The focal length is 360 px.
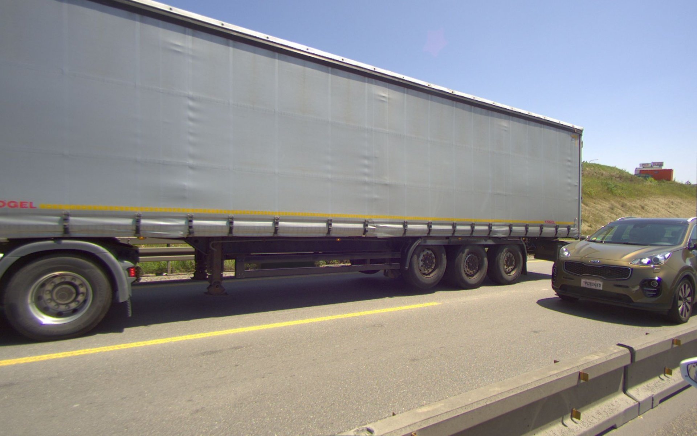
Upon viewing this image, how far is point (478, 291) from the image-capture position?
285 inches

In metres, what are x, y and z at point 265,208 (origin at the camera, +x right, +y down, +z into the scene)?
(-1.31, -0.17, 5.46)

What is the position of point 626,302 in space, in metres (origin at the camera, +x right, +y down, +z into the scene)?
(5.02, 1.43, 6.51)

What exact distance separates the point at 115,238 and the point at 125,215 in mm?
301

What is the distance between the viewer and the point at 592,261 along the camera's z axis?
6826 mm

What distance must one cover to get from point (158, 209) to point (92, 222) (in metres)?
0.72

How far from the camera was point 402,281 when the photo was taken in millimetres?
8190

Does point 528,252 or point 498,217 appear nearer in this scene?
point 498,217

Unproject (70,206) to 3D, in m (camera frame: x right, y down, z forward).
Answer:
(-3.25, -0.16, 4.14)

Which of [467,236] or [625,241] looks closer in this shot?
[625,241]

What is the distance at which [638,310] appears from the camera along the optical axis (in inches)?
237

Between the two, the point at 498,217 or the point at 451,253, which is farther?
the point at 498,217

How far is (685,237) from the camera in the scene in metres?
7.17

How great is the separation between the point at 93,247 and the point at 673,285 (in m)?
8.60

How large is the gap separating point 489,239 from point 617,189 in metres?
41.7

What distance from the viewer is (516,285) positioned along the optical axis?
314 inches

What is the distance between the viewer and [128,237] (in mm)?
4453

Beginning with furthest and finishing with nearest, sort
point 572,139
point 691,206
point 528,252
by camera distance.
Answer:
point 691,206 → point 572,139 → point 528,252

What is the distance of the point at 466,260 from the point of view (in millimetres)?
7895

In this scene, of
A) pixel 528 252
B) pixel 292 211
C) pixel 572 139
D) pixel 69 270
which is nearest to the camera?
pixel 69 270

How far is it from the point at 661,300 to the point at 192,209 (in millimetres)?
7500

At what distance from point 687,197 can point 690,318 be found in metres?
63.8

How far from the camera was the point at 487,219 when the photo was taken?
799cm
